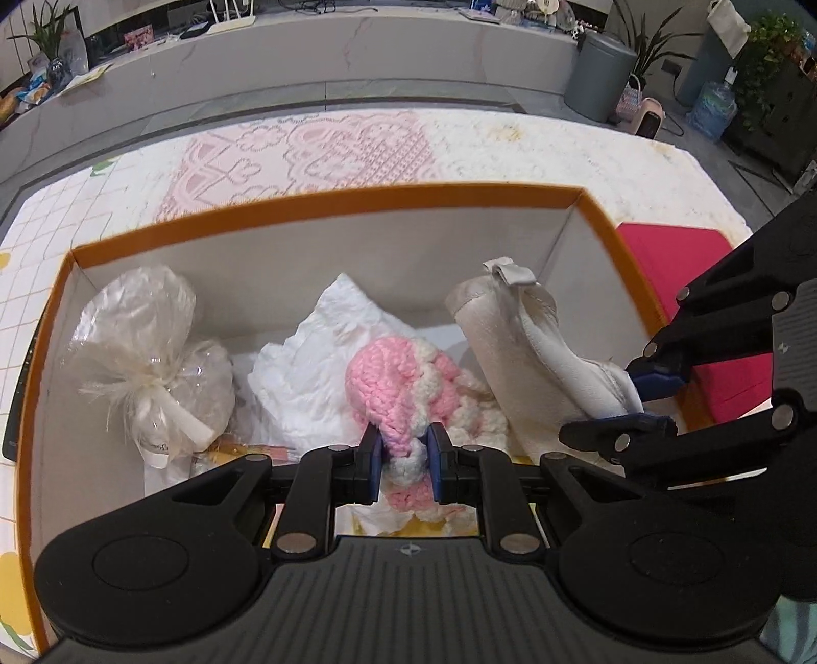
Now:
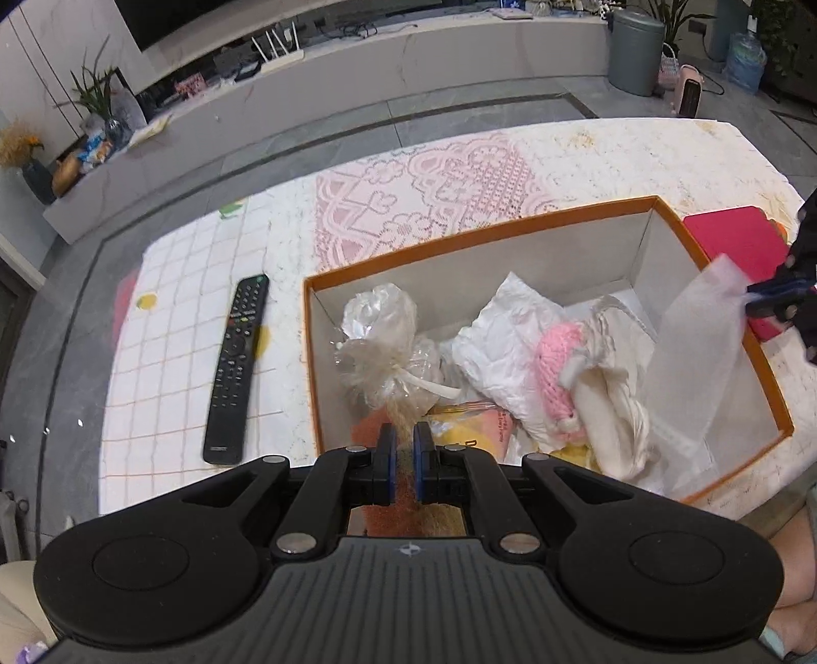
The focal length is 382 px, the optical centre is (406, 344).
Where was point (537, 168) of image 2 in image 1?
[441, 153]
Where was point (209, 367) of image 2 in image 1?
[25, 346]
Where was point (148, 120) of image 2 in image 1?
[91, 67]
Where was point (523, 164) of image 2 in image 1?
[425, 146]
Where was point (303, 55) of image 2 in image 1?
[254, 22]
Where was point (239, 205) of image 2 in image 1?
[111, 162]
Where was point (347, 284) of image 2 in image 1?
[122, 261]
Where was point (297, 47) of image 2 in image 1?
[251, 13]
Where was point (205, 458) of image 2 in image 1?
[2, 453]
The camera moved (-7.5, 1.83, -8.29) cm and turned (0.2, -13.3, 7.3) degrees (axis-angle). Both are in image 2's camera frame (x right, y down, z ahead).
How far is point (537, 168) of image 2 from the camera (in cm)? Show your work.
Match in image 1: (441, 153)
Lens distortion: too large to triangulate
Estimated depth ≈ 43.7 cm
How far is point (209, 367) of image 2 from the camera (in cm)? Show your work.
Match in image 1: (25, 346)
Lens distortion: too large to triangulate
Estimated depth ≈ 37.5 cm
